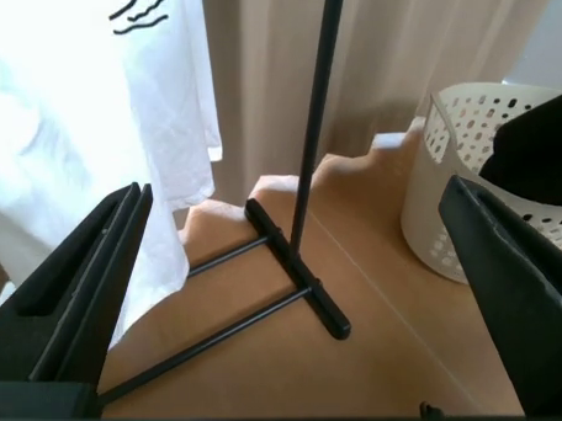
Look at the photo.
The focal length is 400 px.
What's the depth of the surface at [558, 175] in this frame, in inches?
24.7
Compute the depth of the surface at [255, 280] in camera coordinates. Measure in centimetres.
91.8
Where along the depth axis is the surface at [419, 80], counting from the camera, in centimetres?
112.5
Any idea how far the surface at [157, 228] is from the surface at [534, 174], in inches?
23.4
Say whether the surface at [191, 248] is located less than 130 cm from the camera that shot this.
Yep
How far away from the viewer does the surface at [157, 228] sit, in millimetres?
467
